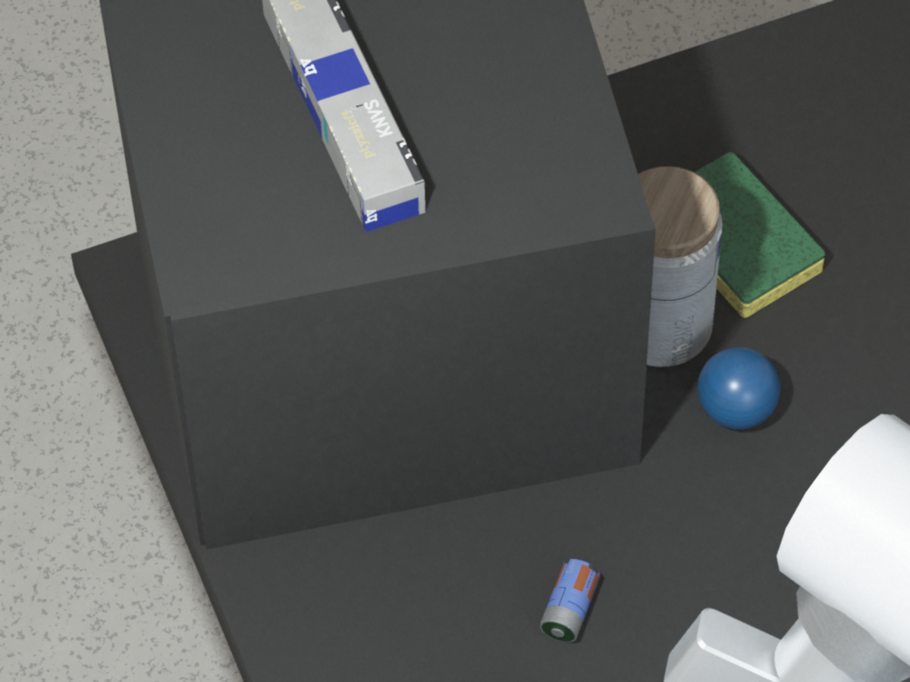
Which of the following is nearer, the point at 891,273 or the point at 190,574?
the point at 891,273

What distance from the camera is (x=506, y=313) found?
2.08m

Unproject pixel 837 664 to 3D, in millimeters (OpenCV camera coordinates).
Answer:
(216, 183, 1864)

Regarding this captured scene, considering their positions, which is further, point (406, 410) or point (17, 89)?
point (17, 89)

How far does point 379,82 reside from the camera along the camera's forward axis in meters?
2.10

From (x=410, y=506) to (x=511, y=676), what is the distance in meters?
0.14

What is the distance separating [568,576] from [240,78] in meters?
0.40

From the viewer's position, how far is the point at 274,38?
6.971 ft

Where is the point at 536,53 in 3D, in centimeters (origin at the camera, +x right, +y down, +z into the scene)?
(5.2, -18.5, 211.5)

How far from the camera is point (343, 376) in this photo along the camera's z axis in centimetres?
210.1

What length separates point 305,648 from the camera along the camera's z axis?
7.225 feet

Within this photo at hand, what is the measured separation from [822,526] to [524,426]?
1.364ft

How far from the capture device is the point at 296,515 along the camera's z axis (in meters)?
2.23

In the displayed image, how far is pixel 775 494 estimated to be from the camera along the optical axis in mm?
2262

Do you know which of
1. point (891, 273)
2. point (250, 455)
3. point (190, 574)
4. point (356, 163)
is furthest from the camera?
point (190, 574)

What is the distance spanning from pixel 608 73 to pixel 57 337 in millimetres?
602

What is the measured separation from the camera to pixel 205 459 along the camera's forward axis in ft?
7.05

